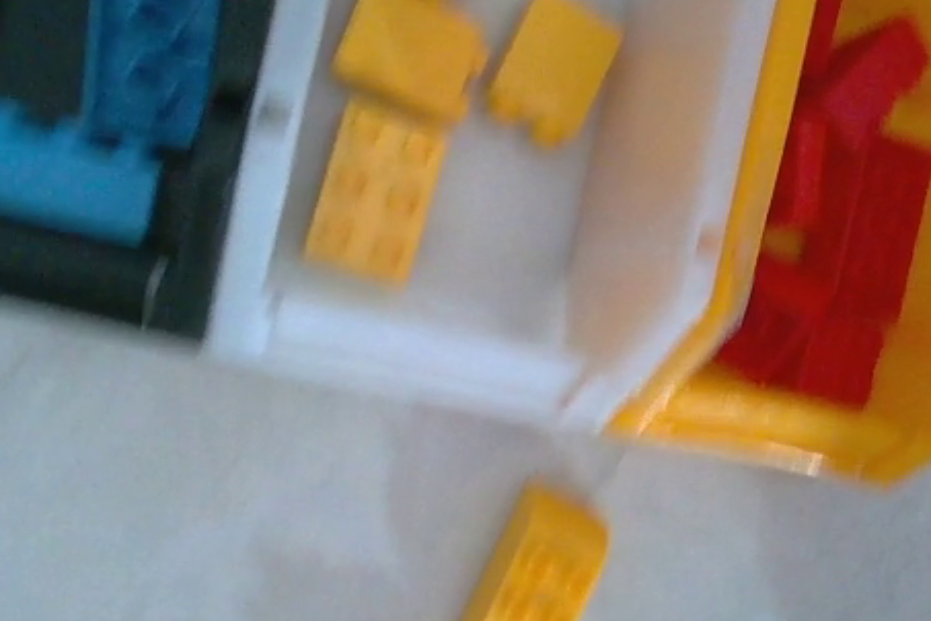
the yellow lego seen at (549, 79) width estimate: 1.3 in
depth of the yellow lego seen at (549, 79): 10.1 in
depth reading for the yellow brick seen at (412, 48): 9.5 in
